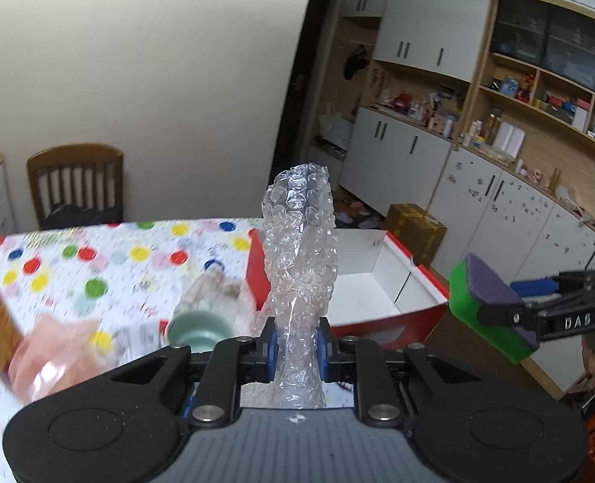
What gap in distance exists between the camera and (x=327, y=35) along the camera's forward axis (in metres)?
2.579

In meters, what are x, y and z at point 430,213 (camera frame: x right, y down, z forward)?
(0.965, -0.213, 2.028)

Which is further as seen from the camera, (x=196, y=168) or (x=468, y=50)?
(x=468, y=50)

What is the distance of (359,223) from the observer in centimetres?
259.9

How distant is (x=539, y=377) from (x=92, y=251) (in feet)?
7.569

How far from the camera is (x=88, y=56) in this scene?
755 millimetres

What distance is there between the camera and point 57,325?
23.9 centimetres

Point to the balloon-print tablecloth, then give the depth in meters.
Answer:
(99, 259), 0.479 meters

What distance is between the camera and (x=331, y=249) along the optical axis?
0.159 m

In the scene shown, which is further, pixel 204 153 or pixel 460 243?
pixel 460 243

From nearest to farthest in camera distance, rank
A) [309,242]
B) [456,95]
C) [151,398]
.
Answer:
[151,398], [309,242], [456,95]

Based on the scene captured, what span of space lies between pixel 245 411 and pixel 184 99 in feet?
4.194

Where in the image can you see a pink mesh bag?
[55, 355]

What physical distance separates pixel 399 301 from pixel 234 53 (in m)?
1.141

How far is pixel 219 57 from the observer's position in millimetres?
1046

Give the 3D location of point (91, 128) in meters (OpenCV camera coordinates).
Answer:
(-0.811, -0.457, 0.924)

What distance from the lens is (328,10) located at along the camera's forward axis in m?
2.463

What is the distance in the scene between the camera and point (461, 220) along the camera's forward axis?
5.976 ft

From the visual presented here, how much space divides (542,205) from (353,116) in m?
1.869
